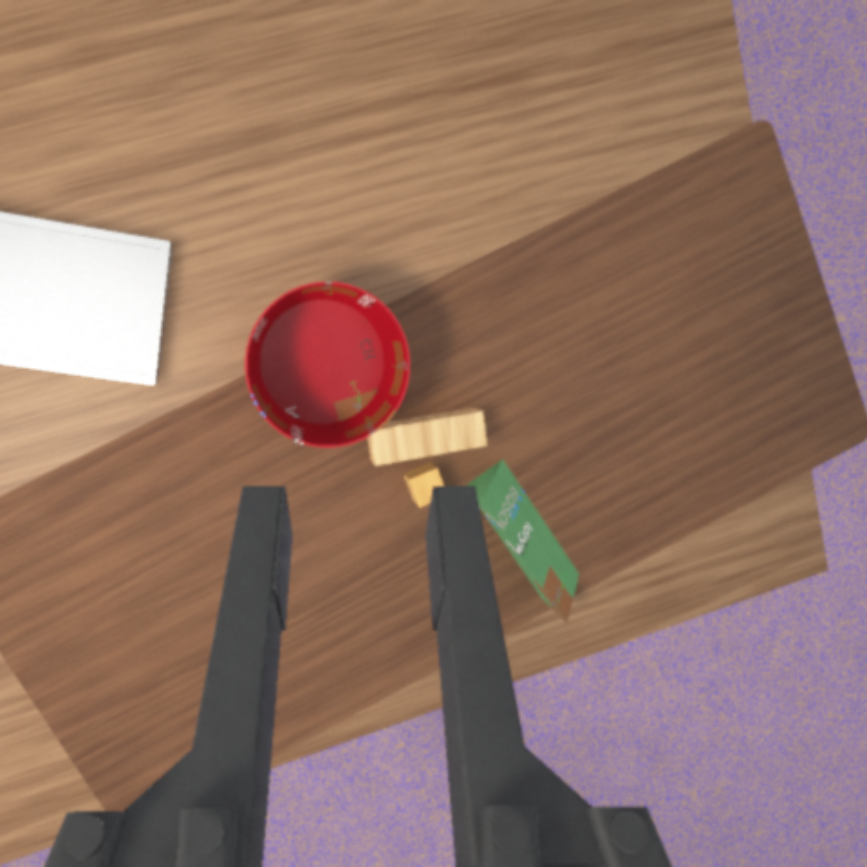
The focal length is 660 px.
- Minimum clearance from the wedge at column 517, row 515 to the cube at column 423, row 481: 19 millimeters
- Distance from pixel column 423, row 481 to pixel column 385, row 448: 37 millimeters
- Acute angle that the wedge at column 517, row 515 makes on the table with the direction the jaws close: 55 degrees
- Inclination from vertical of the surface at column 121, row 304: 90 degrees
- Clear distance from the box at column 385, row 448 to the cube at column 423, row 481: 10 millimeters
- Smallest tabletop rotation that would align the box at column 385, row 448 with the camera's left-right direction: 8 degrees
